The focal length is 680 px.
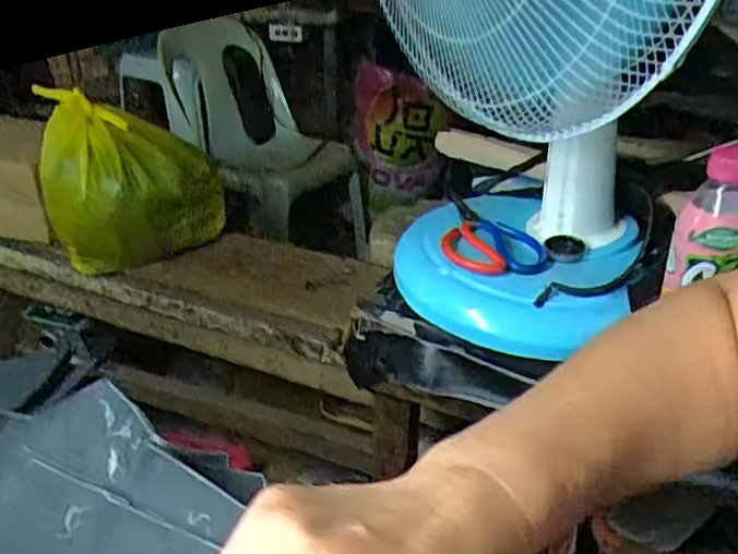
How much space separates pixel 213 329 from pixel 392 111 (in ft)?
4.011

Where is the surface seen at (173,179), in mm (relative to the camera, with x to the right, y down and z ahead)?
(-340, -170, 1176)

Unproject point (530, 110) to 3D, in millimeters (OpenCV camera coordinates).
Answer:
(125, -130, 528)

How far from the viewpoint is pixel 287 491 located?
0.728 ft

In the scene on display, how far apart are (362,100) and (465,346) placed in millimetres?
1646

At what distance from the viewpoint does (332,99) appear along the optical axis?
88.05 inches

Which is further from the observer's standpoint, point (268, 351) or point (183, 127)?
point (183, 127)

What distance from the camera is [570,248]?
0.701m

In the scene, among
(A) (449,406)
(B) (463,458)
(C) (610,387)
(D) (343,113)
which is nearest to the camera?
(B) (463,458)

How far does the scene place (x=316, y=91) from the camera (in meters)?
2.296

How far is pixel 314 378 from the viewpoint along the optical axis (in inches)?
40.48

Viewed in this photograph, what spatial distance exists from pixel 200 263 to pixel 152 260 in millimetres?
83

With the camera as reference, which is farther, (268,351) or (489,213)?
(268,351)

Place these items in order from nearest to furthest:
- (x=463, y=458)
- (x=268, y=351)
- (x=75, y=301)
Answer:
(x=463, y=458) < (x=268, y=351) < (x=75, y=301)

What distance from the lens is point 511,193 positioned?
861 millimetres

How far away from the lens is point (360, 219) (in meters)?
2.179

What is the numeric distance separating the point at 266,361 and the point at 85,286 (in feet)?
1.276

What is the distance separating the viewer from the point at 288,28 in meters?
2.189

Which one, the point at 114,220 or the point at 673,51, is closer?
the point at 673,51

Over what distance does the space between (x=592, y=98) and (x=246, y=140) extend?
1959 millimetres

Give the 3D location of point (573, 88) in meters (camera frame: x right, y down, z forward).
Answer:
(0.148, -0.136, 0.489)

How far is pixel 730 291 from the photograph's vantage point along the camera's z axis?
1.091ft

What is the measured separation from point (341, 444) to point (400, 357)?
1.714 ft
